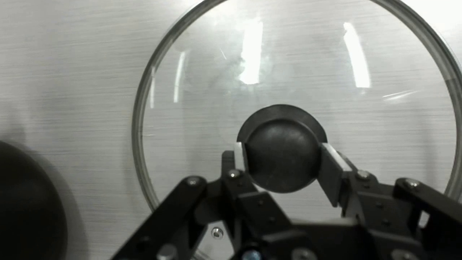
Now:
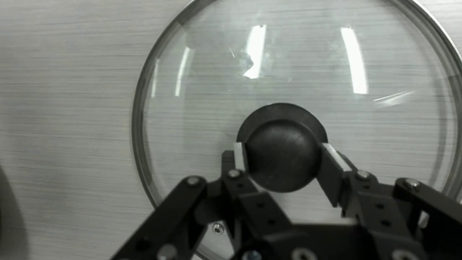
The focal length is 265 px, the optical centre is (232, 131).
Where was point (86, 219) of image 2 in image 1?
hidden
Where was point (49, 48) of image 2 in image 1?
[124, 104]
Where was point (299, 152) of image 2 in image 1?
moved
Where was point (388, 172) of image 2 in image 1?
hidden
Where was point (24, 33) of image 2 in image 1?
[106, 94]
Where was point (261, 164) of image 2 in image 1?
moved
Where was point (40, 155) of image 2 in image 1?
[109, 186]
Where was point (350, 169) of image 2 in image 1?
on the gripper
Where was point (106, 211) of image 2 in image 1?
hidden
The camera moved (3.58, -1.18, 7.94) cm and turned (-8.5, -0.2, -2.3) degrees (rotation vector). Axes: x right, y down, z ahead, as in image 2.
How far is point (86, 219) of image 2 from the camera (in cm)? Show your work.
In image 1: hidden, so can't triangulate
Depth ≈ 27.8 cm
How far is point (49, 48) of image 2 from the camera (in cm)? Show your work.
In image 1: (124, 104)
Lens distortion: small
Without the rotation = (124, 104) rotated by (8.5, 0.2, 2.3) degrees = (124, 59)
Parallax in x = 124 - 49 = 75 px
Pixels from centre = 124 - 232 = -108 px
Depth = (focal length * move right - pixels from centre * move ahead) / parallax = (265 * 3.58 - (-108) * 7.94) / 75 = (948.7 - (-857.52)) / 75 = 1806.22 / 75 = 24.1 cm
